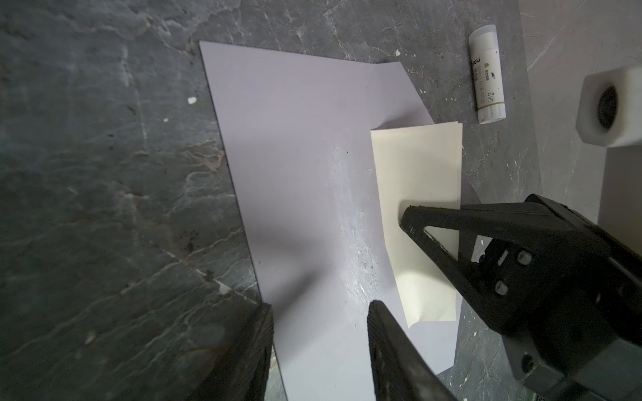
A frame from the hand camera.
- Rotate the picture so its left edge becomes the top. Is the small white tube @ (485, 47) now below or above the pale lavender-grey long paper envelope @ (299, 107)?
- below
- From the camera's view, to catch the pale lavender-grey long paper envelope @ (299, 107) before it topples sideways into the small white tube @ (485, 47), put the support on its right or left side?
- right
